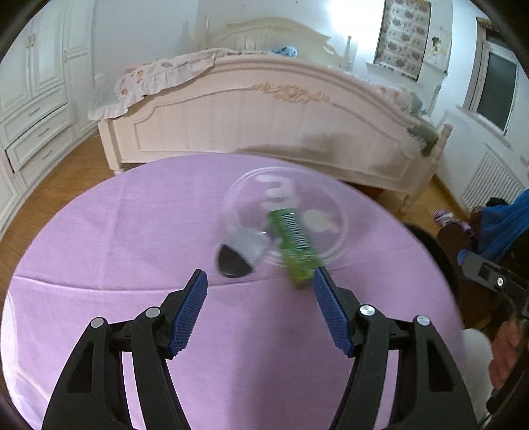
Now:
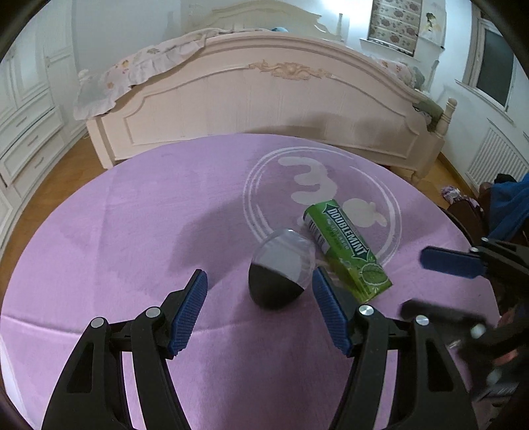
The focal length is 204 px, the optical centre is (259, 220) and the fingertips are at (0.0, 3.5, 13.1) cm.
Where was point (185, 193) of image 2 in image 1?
[182, 198]
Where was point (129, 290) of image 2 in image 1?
[136, 268]
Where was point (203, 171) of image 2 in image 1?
[198, 183]
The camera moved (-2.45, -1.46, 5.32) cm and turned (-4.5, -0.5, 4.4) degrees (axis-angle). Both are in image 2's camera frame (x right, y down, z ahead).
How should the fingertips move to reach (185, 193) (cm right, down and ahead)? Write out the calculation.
In image 1: (182, 198)
Lens distortion: small
Corrected for the turn = (182, 198) rotated by (4.5, 0.5, -4.4) degrees = (181, 188)
Disparity in y = 188 - 193 = -5 px, too small to triangulate
Estimated depth ≈ 16.9 cm
Right of the camera ≈ -6.5 cm
Down from the camera ≈ -2.4 cm
From the fingertips = (right, down, depth) - fingertips = (-6.5, -2.4, 16.9) - (0.0, 3.5, 13.1) = (-6.5, -5.9, 3.8) cm
Would the fingertips close on that exact spot? no
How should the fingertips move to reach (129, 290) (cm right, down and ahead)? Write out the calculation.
In image 1: (136, 268)
Lens distortion: too large to triangulate
Estimated depth ≈ 11.3 cm
Right of the camera ≈ -8.9 cm
Down from the camera ≈ 4.8 cm
From the fingertips = (right, down, depth) - fingertips = (-8.9, 4.8, 11.3) - (0.0, 3.5, 13.1) = (-8.9, 1.3, -1.8) cm
Would the fingertips close on that exact spot? no
